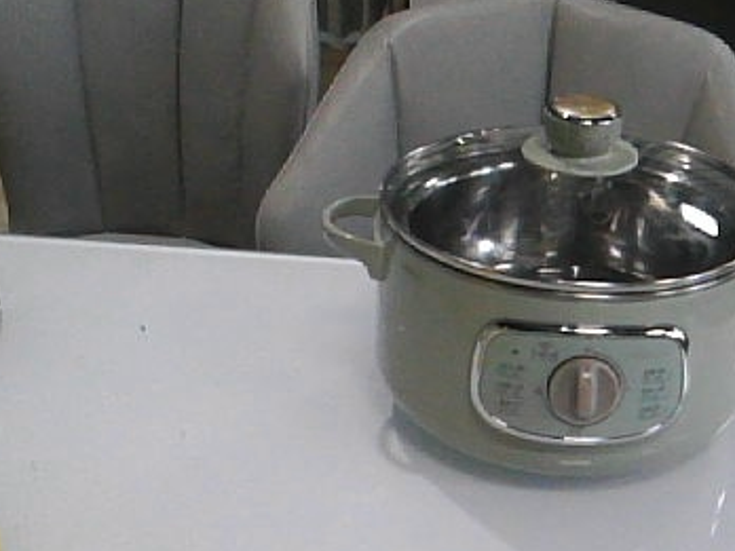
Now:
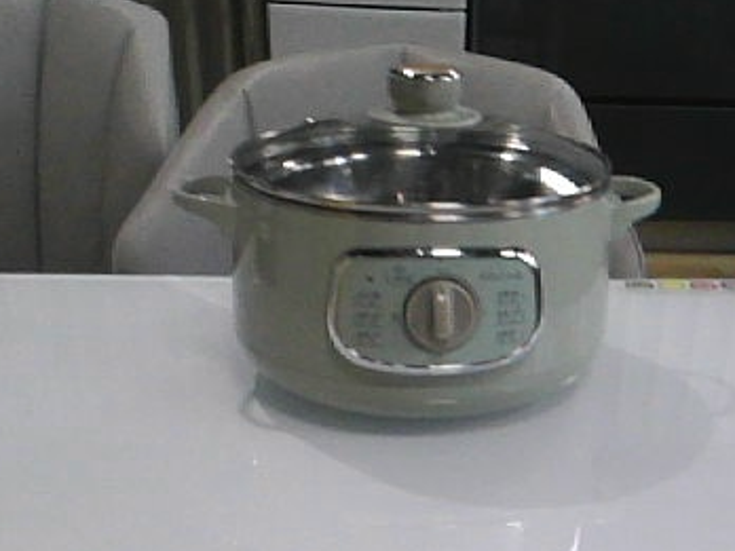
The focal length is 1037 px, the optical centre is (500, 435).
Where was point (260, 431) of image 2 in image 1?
[396, 471]
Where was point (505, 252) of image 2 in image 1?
[654, 331]
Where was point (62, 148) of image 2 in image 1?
[203, 58]
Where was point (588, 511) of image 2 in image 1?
out of view
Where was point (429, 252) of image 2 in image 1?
[577, 329]
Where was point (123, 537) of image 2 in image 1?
out of view
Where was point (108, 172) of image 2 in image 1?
[247, 87]
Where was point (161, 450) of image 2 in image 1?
[302, 490]
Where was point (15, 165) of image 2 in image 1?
[157, 72]
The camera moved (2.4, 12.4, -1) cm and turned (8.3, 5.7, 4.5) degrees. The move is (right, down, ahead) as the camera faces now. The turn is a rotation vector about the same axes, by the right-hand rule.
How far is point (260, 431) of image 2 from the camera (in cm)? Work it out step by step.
Same point in image 1: (396, 471)
Lens distortion: small
Corrected for the turn = (396, 471) rotated by (-8.3, -5.7, -4.5) degrees = (297, 637)
Shift in y = 637 - 431 = 206 px
Pixels from centre = 637 - 435 = 202 px
Depth = (focal length * move down - pixels from centre * move ahead) / shift = (1037 * 12.4 - 202 * (-1)) / 206 = (12858.8 - (-202)) / 206 = 13060.8 / 206 = 63.4 cm
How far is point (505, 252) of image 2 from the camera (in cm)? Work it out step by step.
Same point in image 1: (654, 331)
Lens distortion: small
Corrected for the turn = (654, 331) rotated by (-8.3, -5.7, -4.5) degrees = (547, 474)
Shift in y = 474 - 252 = 222 px
Pixels from centre = 474 - 435 = 39 px
Depth = (focal length * move down - pixels from centre * move ahead) / shift = (1037 * 12.4 - 39 * (-1)) / 222 = (12858.8 - (-39)) / 222 = 12897.8 / 222 = 58.1 cm
